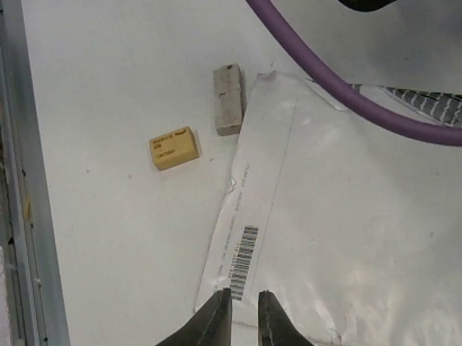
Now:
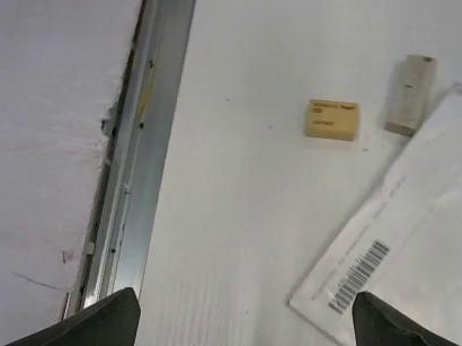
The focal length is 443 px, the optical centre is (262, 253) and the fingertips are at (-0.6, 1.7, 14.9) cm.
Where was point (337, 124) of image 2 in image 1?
[177, 149]
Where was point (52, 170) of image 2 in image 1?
out of view
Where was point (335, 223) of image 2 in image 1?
[209, 228]
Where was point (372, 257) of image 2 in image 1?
[247, 241]
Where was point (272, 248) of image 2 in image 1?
[165, 273]
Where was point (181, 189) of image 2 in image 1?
[78, 260]
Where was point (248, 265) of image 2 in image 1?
[152, 296]
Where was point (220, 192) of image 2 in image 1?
[108, 247]
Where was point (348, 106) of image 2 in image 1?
[181, 131]
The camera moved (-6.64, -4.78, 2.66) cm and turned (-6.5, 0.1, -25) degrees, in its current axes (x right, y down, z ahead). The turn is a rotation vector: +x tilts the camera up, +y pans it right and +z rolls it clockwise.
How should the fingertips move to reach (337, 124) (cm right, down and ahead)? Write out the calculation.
Same point in image 1: (177, 149)
Lens distortion: small
Without the rotation = (177, 149) rotated by (6.5, -0.1, 25) degrees = (238, 68)
Shift in x = 238 − 337 = -99 px
Pixels from centre = 238 − 262 = -24 px
Depth = (focal length × move right − pixels from centre × move ahead) / shift = (443 × (-6.64) − (-24) × 2.66) / (-99) = (-2941.52 − (-63.84)) / (-99) = -2877.68 / (-99) = 29.1 cm
Right of the camera = (x − centre x) × depth / focal length = (337 − 262) × 29.1 / 443 = 4.9 cm
Down from the camera = (y − centre y) × depth / focal length = (124 − 253) × 29.1 / 443 = -8.5 cm
Offset = (right, down, depth) − fingertips = (4.9, -8.5, 29.1) − (-0.6, 1.7, 14.9) = (5.5, -10.2, 14.2) cm
Between the fingers? no
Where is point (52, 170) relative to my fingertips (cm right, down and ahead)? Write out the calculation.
Same point in image 1: out of view, so can't triangulate
Depth by eye ≈ 30.5 cm
Right of the camera ≈ -14.6 cm
Down from the camera ≈ -5.8 cm
Offset = (right, down, depth) − fingertips = (-14.6, -5.8, 30.5) − (-0.6, 1.7, 14.9) = (-14.0, -7.5, 15.6) cm
Between the fingers? no
